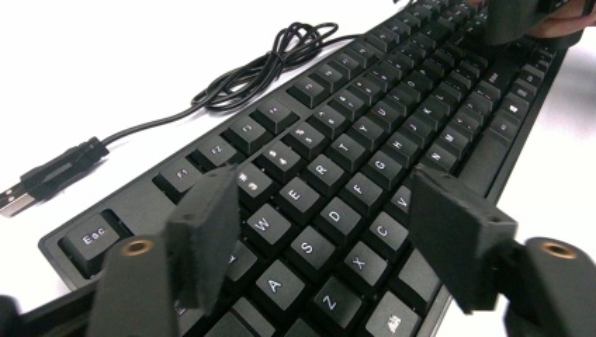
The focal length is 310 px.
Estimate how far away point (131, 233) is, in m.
0.12
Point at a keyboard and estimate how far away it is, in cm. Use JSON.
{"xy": [419, 97], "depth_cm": 18.8}
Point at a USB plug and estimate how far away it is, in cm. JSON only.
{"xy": [52, 176], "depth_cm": 13.1}
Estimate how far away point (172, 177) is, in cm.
12.6
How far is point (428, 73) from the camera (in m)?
0.20
